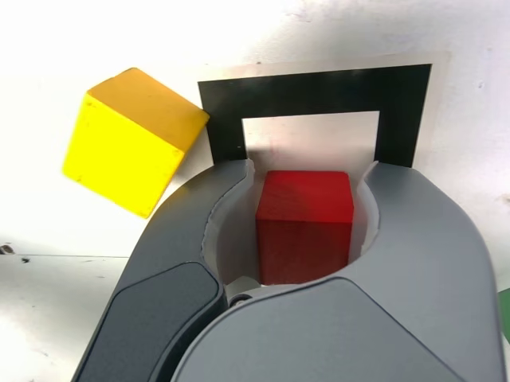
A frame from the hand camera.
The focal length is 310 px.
The yellow cube at (137, 129) measures 3.9 cm across.
A string stretched from the red cube at (305, 211) to the yellow cube at (137, 129) would measure 7.0 cm.
